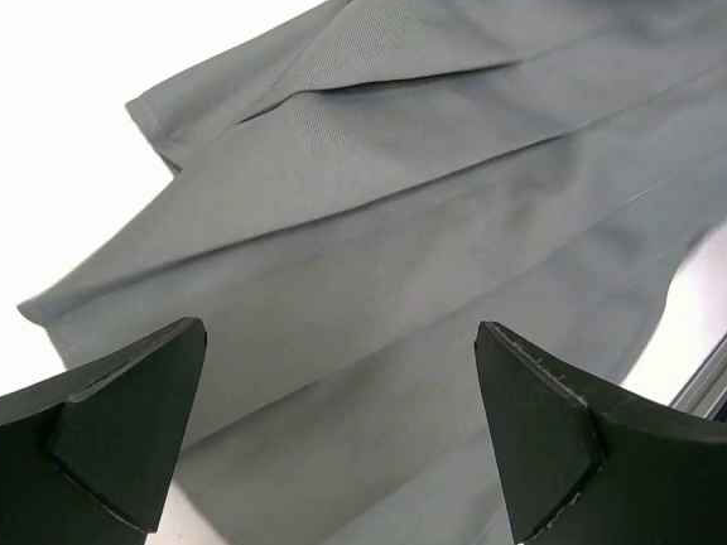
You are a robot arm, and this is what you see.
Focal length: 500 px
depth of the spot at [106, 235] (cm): 20.9
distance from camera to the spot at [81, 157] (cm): 20.3
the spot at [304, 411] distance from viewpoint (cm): 24.4
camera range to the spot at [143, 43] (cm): 21.1
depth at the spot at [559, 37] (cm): 28.9
